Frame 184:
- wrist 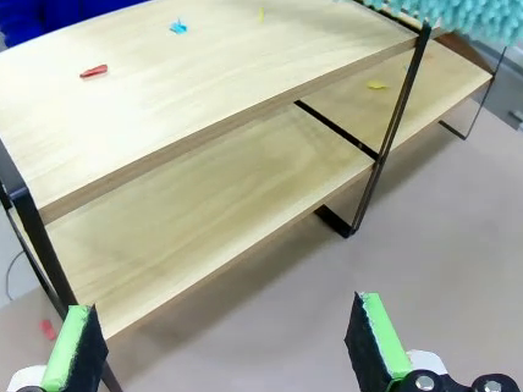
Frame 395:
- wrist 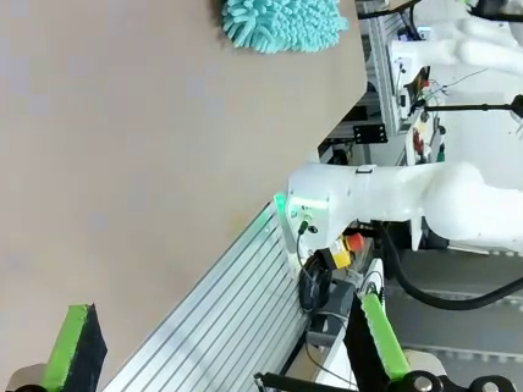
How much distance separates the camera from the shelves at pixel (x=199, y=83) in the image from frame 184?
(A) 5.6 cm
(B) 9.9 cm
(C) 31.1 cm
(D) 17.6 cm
(C)
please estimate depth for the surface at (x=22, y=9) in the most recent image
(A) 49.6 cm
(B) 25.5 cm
(B)
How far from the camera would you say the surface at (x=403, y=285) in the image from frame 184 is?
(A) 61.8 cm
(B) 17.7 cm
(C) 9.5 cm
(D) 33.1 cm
(A)
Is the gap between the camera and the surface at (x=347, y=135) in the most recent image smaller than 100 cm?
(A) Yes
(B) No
(B)
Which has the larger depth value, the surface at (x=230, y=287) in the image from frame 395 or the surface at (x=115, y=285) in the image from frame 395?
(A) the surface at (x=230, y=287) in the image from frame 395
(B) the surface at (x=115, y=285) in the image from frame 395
(A)
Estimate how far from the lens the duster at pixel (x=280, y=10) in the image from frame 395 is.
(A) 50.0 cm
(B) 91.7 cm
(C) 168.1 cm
(A)
